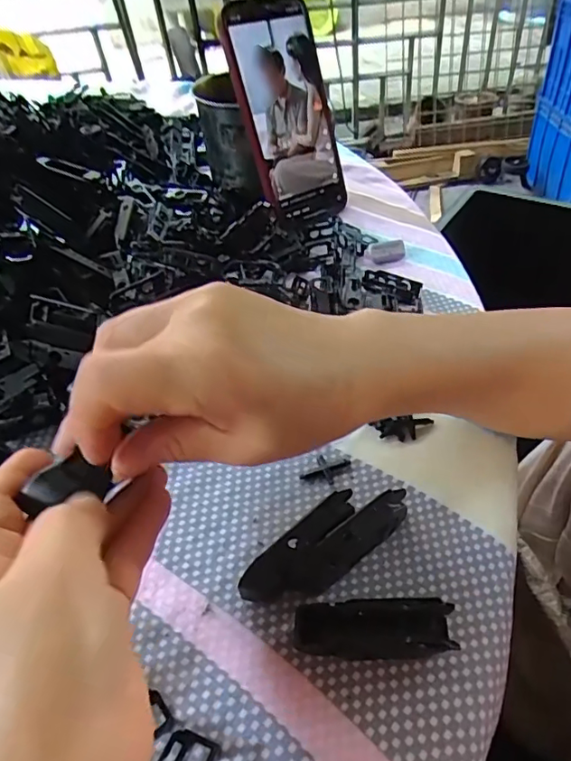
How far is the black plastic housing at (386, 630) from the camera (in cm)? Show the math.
Edge pixels: (293, 633), (448, 627)
Actual size ≈ 6.6 cm
Apparent size = √((448 − 293)² + (633 − 627)²) = 155 px
Focal length ≈ 530 px
Depth = focal length × actual size / apparent size = 530 × 6.6 / 155 = 22.6 cm
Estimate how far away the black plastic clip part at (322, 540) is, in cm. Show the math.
Edge pixels: (264, 604), (401, 489)
Actual size ≈ 8.3 cm
Apparent size = √((401 − 264)² + (604 − 489)²) = 179 px
Depth = focal length × actual size / apparent size = 530 × 8.3 / 179 = 24.6 cm
